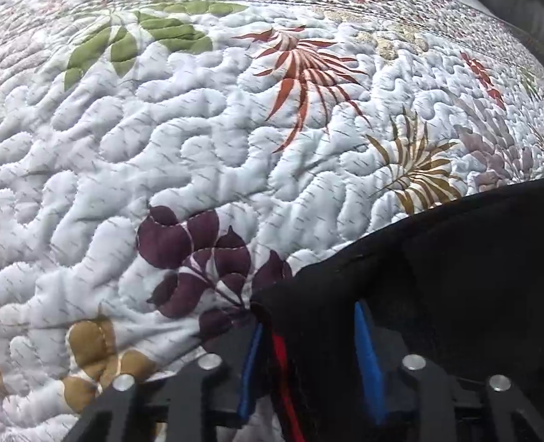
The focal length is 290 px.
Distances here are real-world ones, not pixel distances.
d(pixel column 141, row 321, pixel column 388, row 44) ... 279 mm
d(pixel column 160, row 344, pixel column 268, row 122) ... 116 mm
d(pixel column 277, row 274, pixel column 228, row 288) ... 22 mm
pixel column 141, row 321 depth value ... 102 mm
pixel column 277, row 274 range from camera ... 126 mm
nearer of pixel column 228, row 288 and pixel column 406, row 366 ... pixel column 406, row 366
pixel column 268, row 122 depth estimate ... 148 mm
